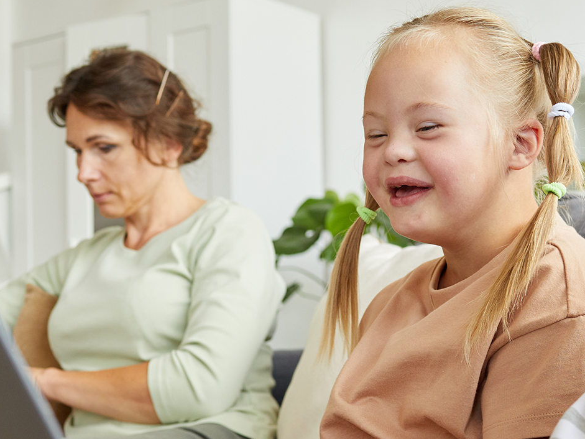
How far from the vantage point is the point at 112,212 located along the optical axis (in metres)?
1.84

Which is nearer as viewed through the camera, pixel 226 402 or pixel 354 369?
pixel 354 369

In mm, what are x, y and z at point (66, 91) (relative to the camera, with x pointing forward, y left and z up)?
(1860, 466, 265)

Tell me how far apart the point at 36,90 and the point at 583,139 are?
2.44 m

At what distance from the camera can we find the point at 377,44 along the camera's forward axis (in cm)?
113

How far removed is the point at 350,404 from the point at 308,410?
0.40 m

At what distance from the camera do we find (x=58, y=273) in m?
1.92

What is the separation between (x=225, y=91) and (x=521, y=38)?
230 cm

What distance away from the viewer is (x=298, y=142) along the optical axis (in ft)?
11.6

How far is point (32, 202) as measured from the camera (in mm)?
4015

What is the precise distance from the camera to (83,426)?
1596mm

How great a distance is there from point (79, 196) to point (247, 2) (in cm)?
110

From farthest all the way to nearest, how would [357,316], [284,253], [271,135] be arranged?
[271,135]
[284,253]
[357,316]

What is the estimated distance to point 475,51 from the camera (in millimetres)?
981

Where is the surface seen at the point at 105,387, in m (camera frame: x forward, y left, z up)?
(1.52, 0.32, -0.29)

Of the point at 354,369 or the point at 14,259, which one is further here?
the point at 14,259

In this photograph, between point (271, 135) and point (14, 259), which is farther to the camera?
point (14, 259)

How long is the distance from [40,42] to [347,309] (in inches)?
123

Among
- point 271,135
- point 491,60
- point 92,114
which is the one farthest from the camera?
point 271,135

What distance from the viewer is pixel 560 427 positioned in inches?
22.3

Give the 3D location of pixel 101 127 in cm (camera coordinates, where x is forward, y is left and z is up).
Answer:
(181, 39, 19)

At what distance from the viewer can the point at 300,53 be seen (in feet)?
11.7

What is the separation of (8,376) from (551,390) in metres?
0.44
